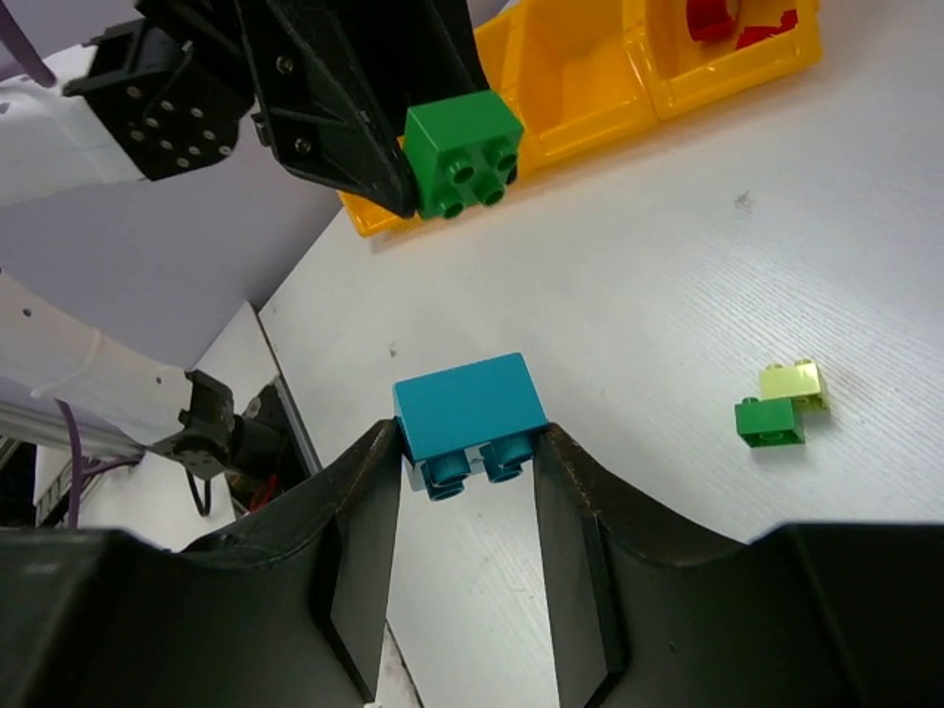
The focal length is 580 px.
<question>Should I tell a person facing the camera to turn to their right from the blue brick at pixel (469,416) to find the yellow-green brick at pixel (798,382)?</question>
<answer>no</answer>
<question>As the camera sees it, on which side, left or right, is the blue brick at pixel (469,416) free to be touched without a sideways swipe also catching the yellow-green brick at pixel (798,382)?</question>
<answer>left</answer>
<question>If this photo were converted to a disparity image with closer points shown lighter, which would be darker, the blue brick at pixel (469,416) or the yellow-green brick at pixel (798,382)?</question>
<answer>the yellow-green brick</answer>
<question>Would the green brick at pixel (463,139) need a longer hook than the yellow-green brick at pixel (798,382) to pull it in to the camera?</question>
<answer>no</answer>
